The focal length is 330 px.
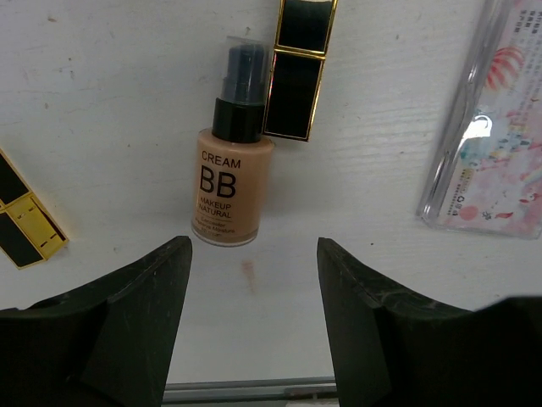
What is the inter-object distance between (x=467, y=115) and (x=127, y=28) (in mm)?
167

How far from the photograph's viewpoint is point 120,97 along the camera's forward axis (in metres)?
0.173

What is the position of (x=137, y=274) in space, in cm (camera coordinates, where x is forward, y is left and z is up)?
(9.8, 3.7, -2.0)

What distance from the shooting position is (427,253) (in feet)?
0.666

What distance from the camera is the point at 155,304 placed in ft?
0.338

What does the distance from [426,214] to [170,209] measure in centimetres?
14.8

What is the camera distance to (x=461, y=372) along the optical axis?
46mm

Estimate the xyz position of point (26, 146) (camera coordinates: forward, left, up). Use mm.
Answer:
(189, 137, 35)

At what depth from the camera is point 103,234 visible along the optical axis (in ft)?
0.697

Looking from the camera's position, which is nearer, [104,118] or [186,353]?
[104,118]

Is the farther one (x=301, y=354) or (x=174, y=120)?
(x=301, y=354)

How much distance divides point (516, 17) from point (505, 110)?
37 mm

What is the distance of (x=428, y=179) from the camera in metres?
0.181

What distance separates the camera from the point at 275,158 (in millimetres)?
183

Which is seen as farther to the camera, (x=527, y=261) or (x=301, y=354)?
(x=301, y=354)

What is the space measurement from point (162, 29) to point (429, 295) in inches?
8.70

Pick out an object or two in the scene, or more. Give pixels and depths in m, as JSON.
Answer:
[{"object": "table", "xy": [102, 102], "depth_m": 0.175}, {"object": "black-gold case", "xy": [296, 80], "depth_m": 0.143}, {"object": "tan bottle", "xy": [233, 191], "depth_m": 0.155}]

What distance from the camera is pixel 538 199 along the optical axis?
16.8 centimetres
